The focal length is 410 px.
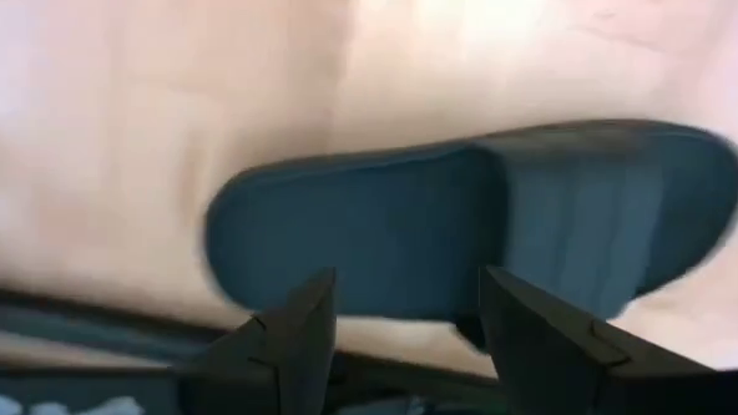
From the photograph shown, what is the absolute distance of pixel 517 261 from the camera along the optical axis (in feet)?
0.589

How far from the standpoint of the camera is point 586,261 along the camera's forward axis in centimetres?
18.7

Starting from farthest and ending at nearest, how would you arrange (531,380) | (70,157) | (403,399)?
(403,399), (70,157), (531,380)

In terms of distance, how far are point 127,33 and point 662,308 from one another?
1.105ft

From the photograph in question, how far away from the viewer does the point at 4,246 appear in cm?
23.3

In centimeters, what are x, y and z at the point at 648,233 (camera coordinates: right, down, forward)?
(13.4, 1.3, 19.1)

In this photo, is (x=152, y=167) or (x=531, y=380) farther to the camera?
(x=152, y=167)

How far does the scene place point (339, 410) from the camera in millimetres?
250

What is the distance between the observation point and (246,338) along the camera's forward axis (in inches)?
2.58

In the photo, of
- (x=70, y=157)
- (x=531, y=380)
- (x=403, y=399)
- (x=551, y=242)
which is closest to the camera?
(x=531, y=380)

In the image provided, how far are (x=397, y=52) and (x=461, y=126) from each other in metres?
0.048

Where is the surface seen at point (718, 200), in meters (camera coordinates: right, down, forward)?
(0.189, -0.004, 0.216)

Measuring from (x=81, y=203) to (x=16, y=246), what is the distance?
5.4 centimetres

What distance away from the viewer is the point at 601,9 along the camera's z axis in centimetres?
18.6

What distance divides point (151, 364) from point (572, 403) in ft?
0.855

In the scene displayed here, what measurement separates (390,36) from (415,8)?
0.054 feet

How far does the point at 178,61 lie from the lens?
0.636 ft

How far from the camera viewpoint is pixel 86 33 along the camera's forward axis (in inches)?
7.41

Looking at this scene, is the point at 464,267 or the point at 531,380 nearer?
the point at 531,380

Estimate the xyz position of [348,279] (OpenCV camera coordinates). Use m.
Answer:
(-0.012, 0.041, 0.229)

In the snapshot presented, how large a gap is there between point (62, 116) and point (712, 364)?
0.421 m

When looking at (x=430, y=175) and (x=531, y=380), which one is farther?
(x=430, y=175)

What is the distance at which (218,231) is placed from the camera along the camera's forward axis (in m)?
0.217
